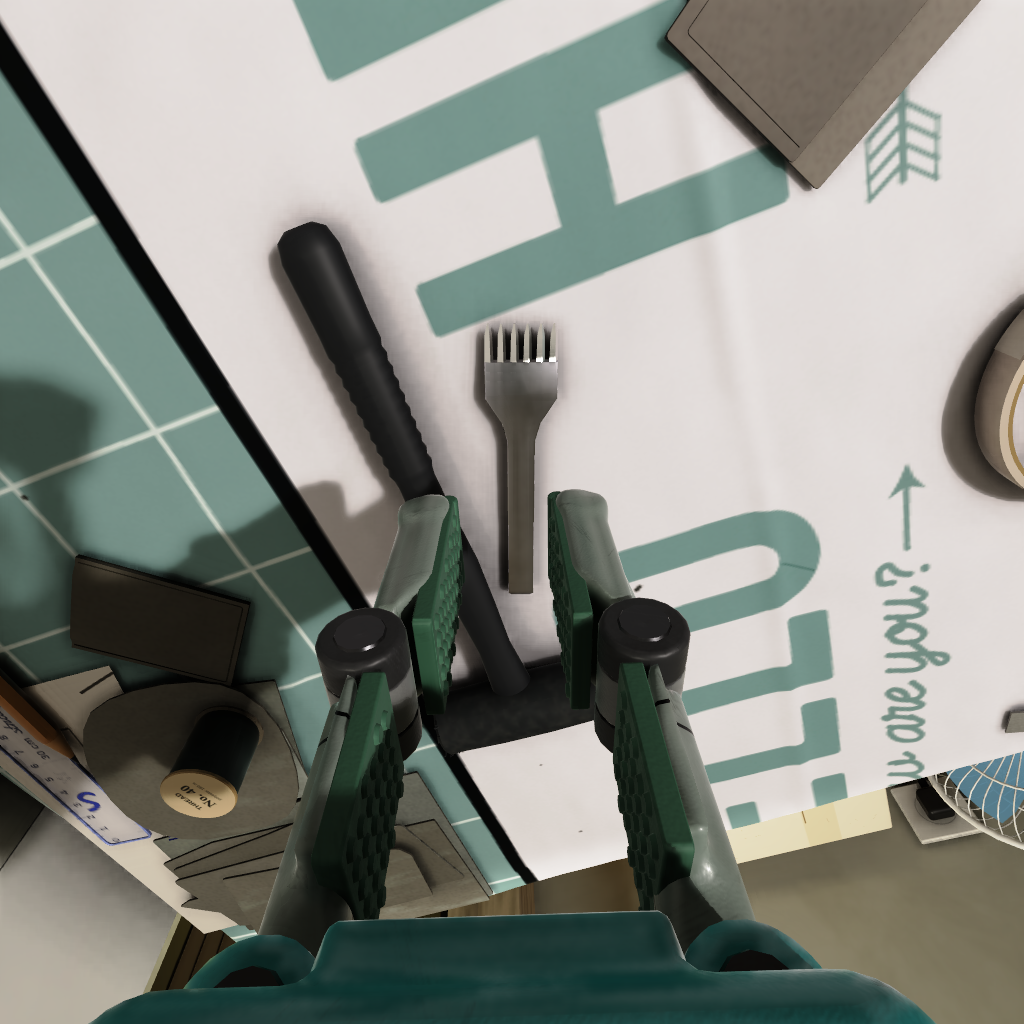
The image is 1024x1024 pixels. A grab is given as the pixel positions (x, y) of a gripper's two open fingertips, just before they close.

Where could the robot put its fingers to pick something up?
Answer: [[161, 722], [282, 759]]

